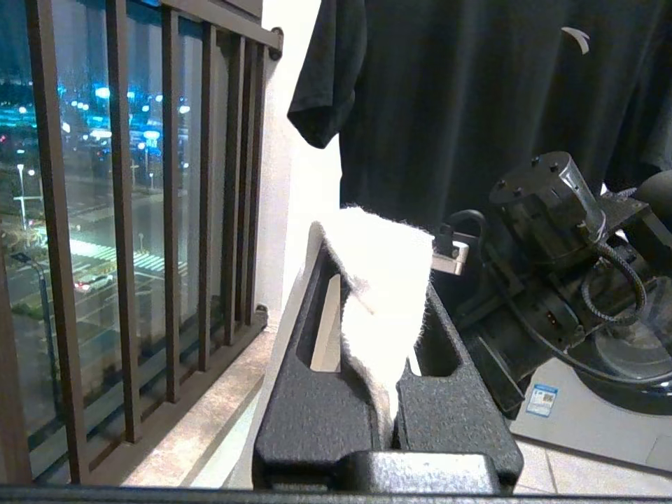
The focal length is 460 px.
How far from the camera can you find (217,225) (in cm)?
109.1

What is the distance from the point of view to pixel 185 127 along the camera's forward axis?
85.5cm

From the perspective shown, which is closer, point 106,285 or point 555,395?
point 106,285

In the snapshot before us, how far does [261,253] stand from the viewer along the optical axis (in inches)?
51.14

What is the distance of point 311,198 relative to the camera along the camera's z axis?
1233mm

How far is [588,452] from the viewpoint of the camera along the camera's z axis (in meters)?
1.369

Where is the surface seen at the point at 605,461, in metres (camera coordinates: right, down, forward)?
(0.806, 0.630, 1.370)

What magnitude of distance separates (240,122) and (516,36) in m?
0.662

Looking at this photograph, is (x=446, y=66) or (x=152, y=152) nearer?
(x=446, y=66)

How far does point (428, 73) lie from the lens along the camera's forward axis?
0.564m

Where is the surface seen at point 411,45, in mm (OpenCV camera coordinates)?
(91, -253, 561)

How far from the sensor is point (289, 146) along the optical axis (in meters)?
1.186

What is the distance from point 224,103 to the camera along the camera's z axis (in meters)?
1.006

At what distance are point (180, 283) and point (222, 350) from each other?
268 mm

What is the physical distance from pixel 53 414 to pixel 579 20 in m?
0.892

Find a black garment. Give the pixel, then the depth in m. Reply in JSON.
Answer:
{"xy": [490, 90], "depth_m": 0.572}

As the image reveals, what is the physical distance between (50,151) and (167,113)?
0.899 feet

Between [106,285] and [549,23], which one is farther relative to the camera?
[106,285]
